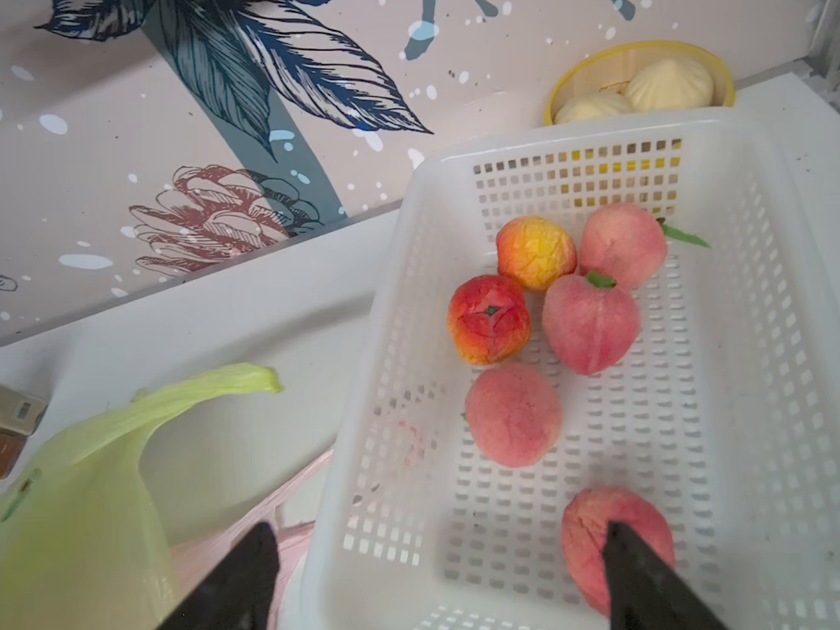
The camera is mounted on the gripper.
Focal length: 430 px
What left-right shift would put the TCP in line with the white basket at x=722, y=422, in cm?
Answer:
19.3 centimeters right
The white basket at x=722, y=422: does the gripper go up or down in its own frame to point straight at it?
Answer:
Down
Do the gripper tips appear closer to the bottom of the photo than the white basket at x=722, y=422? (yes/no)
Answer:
Yes
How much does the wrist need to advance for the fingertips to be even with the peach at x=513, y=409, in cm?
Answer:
16.1 centimeters
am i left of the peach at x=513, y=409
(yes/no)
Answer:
Yes
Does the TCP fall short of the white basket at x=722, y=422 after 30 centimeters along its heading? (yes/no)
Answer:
No
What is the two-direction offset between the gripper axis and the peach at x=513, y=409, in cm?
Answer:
4.9 centimeters right / 10.0 centimeters down
